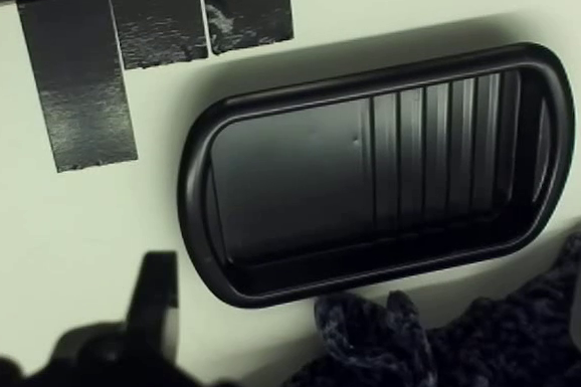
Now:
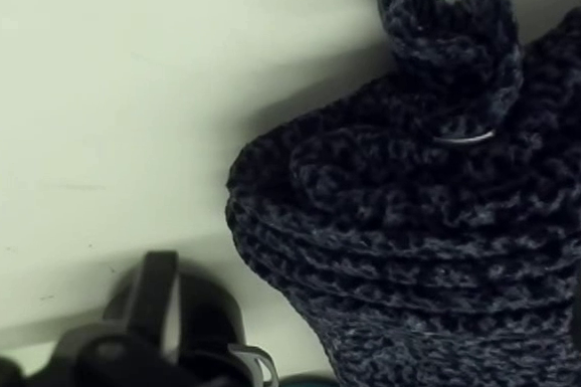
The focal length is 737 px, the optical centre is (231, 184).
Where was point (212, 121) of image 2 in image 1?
out of view
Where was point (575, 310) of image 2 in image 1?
on the gripper
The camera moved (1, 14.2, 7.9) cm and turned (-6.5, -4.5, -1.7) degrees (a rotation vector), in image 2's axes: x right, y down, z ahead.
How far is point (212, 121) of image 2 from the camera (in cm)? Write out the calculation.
In image 1: out of view, so can't triangulate
Estimated depth ≈ 49.7 cm
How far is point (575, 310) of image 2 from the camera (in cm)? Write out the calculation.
In image 1: it moves with the camera, so can't triangulate
Estimated depth ≈ 16.1 cm
